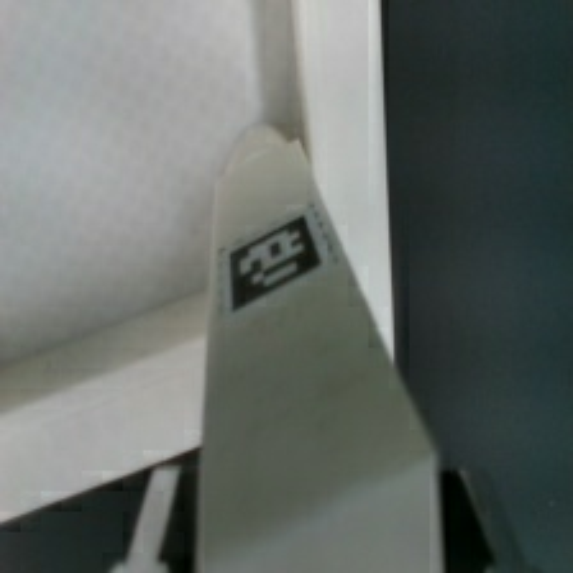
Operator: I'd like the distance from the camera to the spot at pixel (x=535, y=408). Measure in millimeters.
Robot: 224 millimeters.
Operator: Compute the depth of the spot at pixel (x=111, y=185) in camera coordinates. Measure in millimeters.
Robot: 165 millimeters.
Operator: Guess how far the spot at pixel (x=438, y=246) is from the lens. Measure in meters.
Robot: 0.19 meters.
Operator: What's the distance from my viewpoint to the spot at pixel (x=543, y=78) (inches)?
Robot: 7 inches.
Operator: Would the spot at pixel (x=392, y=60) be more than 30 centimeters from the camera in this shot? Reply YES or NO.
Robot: NO.
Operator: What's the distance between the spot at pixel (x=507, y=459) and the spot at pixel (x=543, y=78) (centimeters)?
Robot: 12 centimeters.
